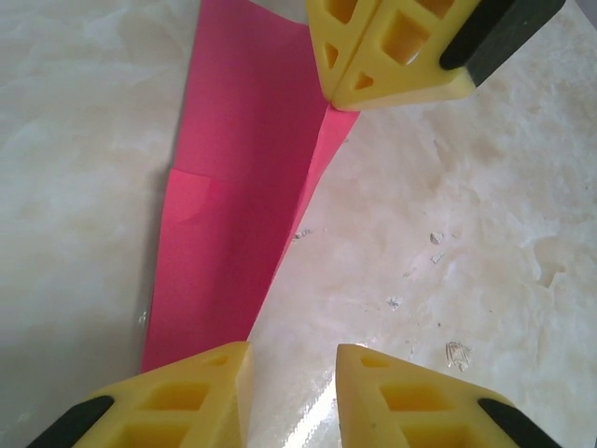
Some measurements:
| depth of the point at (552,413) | 19 cm. |
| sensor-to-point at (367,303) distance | 16 cm. |
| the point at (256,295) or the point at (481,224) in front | The point at (256,295). |
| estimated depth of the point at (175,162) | 13 cm. |
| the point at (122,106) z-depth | 13 cm. |
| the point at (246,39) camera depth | 16 cm. |
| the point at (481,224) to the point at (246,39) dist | 16 cm. |
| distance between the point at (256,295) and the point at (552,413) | 18 cm. |
